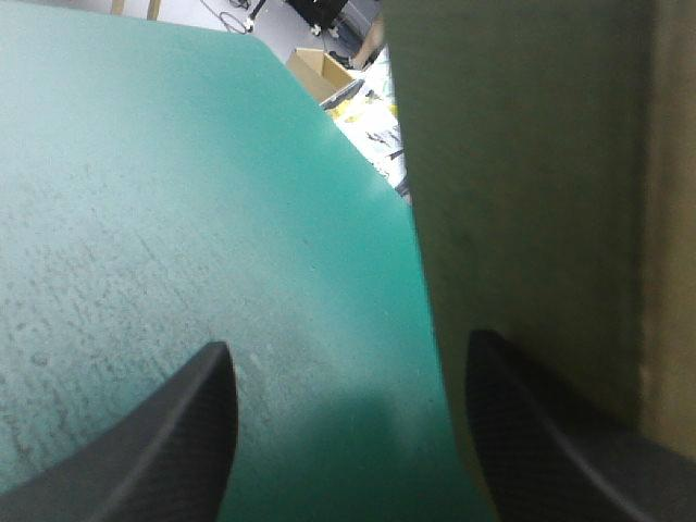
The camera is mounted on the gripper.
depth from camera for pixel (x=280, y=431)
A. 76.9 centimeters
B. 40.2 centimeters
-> B.
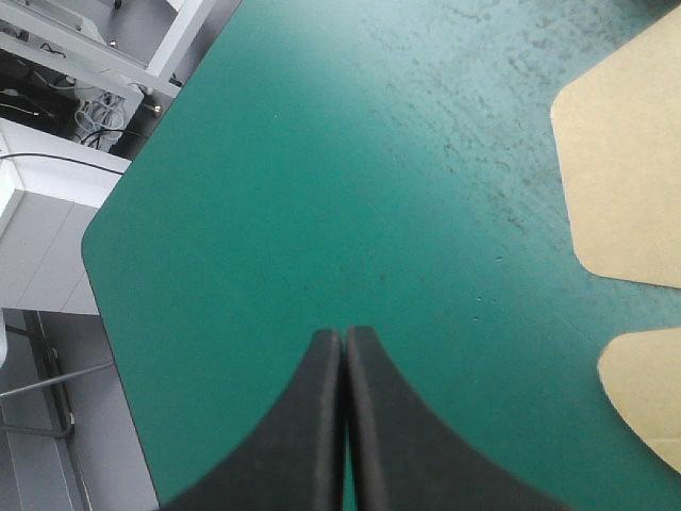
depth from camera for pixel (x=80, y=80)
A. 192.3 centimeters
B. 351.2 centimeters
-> A.
